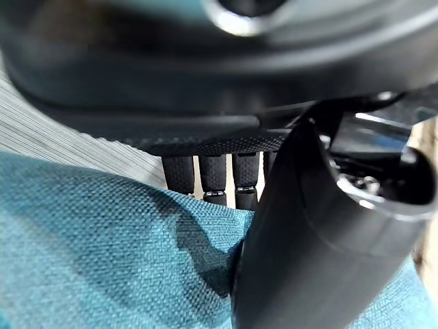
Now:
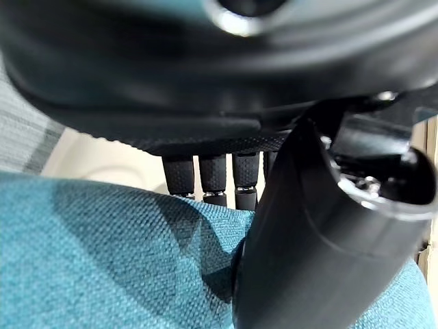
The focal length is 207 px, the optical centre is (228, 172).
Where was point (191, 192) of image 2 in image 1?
on the gripper
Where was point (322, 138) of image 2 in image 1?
on the gripper
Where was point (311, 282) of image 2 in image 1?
on the gripper
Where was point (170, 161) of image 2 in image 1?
on the gripper
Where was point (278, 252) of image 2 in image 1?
on the gripper
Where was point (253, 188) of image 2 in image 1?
on the gripper
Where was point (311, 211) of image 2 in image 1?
on the gripper
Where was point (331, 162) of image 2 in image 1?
on the gripper
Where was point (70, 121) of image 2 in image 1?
on the gripper
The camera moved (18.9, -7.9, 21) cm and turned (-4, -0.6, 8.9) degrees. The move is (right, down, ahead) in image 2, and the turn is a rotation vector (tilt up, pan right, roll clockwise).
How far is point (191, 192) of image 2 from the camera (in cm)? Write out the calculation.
In image 1: it moves with the camera, so can't triangulate
Depth ≈ 13.2 cm
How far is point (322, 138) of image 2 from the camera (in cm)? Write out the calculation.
In image 1: it moves with the camera, so can't triangulate
Depth ≈ 5.3 cm
